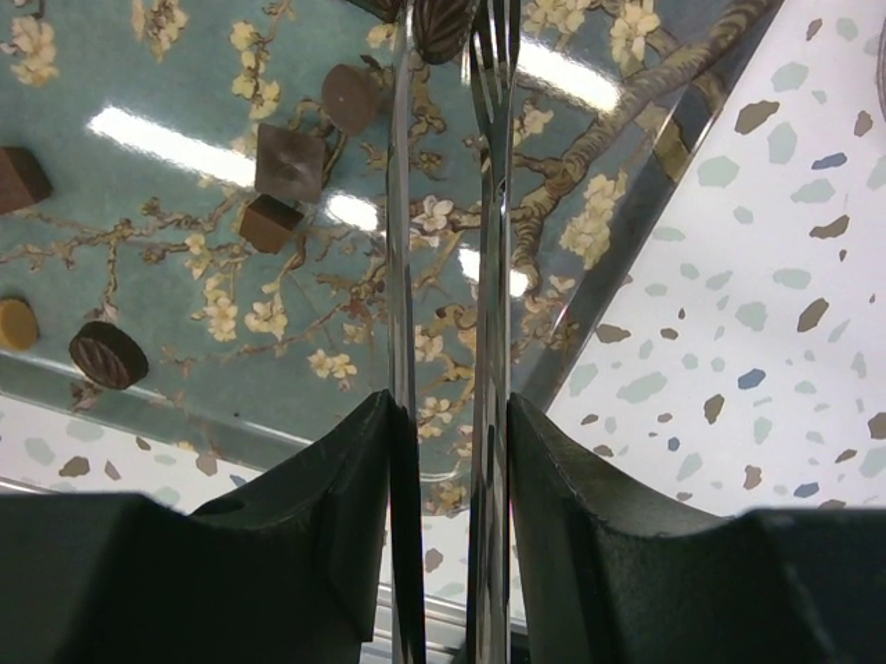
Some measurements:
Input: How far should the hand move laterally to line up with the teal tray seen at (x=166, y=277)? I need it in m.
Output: left 0.134 m
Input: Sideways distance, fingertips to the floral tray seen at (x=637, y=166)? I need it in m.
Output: right 0.085 m
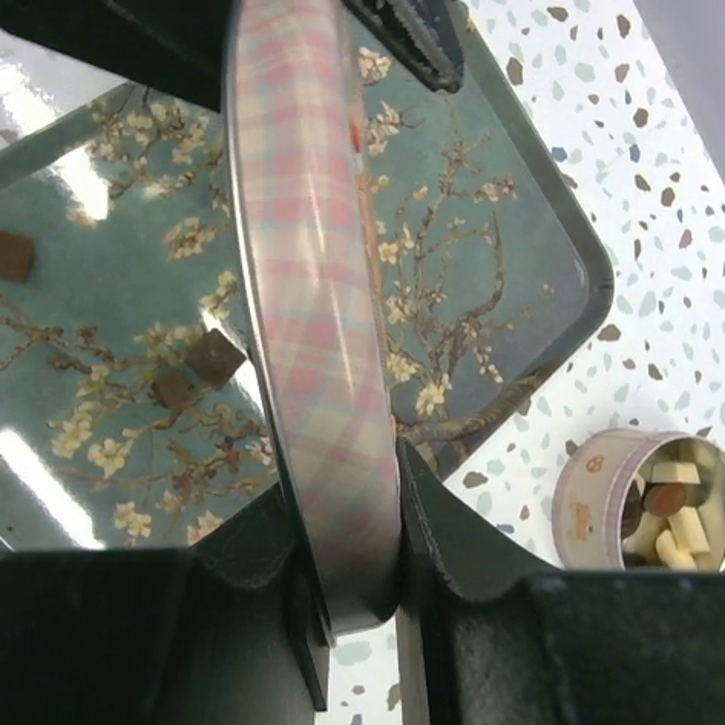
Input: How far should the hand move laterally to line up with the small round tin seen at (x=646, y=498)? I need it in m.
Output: right 0.226 m
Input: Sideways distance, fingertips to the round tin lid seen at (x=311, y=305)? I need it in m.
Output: left 0.005 m
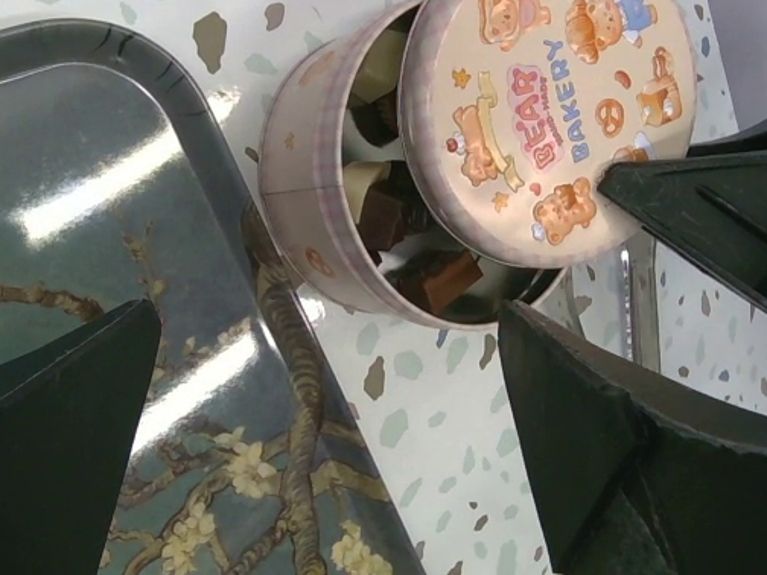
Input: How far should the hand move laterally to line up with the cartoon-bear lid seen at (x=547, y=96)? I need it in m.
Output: right 0.081 m
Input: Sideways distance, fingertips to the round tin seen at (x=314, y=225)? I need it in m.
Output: left 0.008 m
